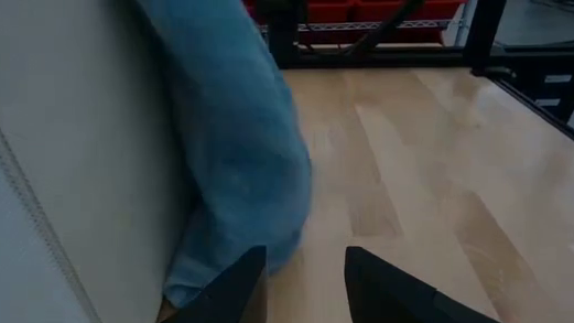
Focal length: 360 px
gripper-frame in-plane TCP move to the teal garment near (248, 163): left by 2.7 cm, up by 0.5 cm
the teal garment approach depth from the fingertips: 10.9 cm
